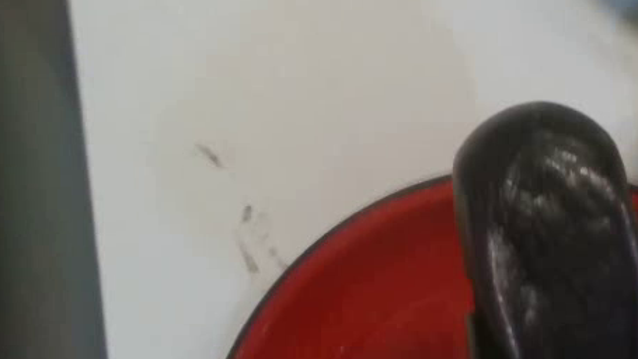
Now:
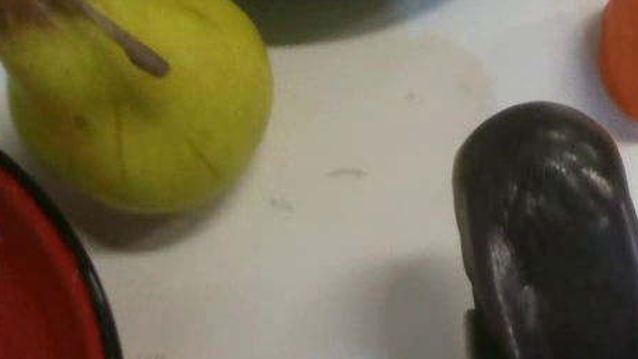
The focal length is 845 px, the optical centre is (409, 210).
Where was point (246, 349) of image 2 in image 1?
out of view
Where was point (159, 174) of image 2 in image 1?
out of view
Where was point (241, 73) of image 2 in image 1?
out of view
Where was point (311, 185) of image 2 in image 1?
out of view
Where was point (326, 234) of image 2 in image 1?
out of view
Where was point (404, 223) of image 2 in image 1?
out of view
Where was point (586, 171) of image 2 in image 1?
moved
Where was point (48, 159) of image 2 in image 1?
out of view
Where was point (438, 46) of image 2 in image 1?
out of view
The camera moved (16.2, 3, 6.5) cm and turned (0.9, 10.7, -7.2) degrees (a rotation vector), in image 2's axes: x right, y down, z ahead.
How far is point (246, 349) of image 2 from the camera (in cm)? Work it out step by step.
Same point in image 1: out of view, so can't triangulate
Estimated depth ~ 27.1 cm
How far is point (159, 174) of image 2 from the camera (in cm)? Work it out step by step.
Same point in image 1: out of view, so can't triangulate
Estimated depth ~ 23.9 cm
